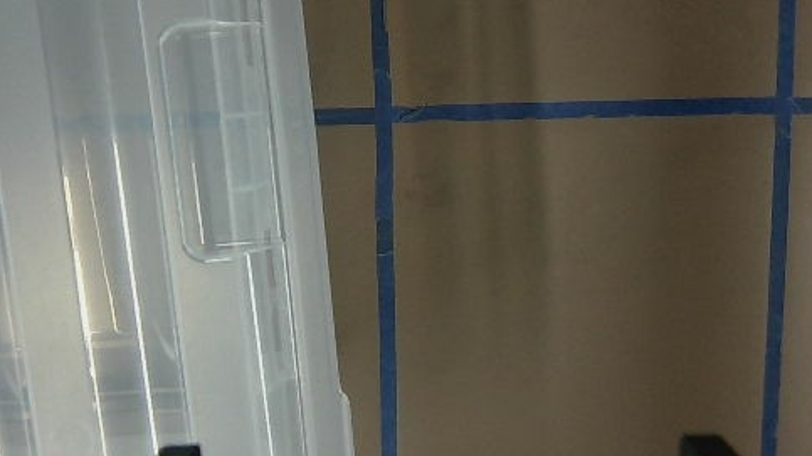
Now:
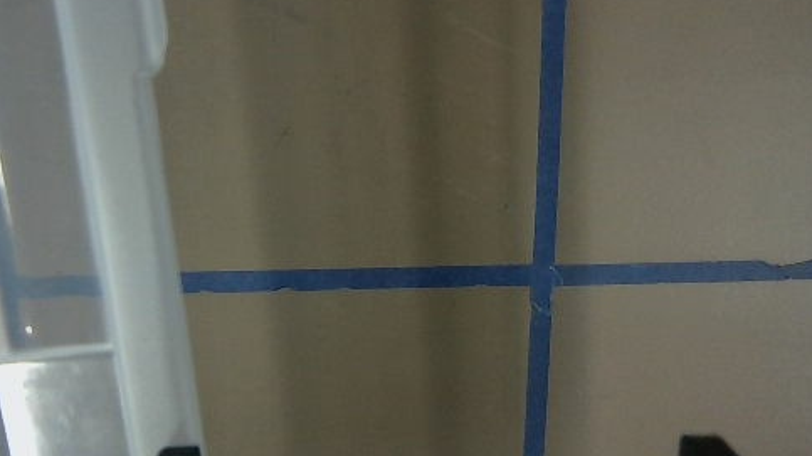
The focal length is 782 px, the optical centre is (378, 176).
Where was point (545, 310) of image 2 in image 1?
[786, 133]
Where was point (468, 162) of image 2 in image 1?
[726, 17]
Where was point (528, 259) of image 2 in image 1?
[773, 93]
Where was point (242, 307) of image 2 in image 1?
[556, 131]
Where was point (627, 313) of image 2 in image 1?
out of view
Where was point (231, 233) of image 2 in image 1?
[550, 73]
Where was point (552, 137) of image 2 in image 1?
out of view
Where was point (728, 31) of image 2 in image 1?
out of view
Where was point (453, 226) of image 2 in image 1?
[715, 67]
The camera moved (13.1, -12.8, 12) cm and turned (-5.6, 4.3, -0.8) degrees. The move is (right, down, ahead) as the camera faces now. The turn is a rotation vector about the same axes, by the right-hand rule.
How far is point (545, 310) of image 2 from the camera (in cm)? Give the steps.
Match in image 1: (786, 133)
Lens distortion: small
With the camera's turn undone = (786, 133) rotated by (5.6, -4.3, 0.8) degrees = (719, 64)
Parallax in y = 64 - 310 = -246 px
Pixels from centre = 64 - 176 = -112 px
Depth = (focal length · move down - pixels from centre · move ahead) / parallax = (782 · (-12.8) - (-112) · 12) / (-246) = (-10009.6 - (-1344)) / (-246) = -8665.6 / (-246) = 35.2 cm
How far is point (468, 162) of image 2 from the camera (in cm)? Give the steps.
Match in image 1: (726, 17)
Lens distortion: small
With the camera's turn undone = (726, 17) rotated by (5.6, -4.3, 0.8) degrees = (668, -54)
Parallax in y = -54 - 162 = -216 px
Pixels from centre = -54 - 176 = -230 px
Depth = (focal length · move down - pixels from centre · move ahead) / parallax = (782 · (-12.8) - (-230) · 12) / (-216) = (-10009.6 - (-2760)) / (-216) = -7249.6 / (-216) = 33.6 cm
